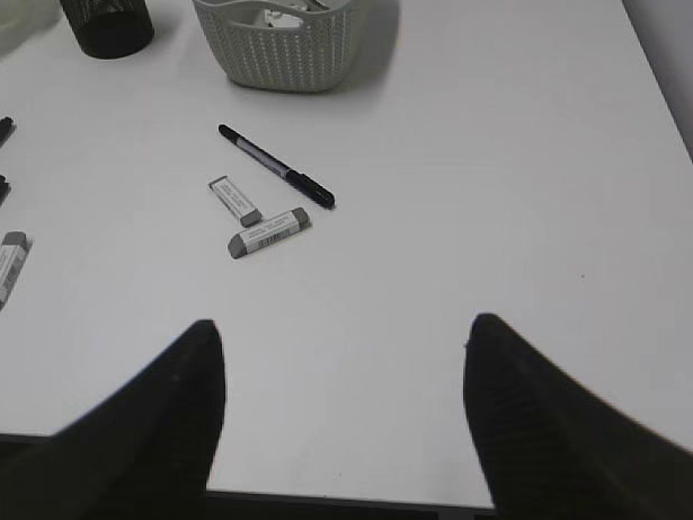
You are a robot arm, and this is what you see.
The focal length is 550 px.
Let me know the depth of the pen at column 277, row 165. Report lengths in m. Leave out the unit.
0.461
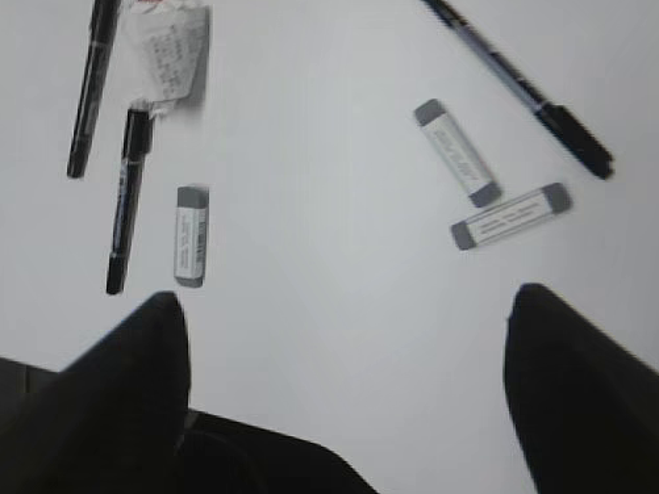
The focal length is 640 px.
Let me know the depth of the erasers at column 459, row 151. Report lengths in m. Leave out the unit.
0.345
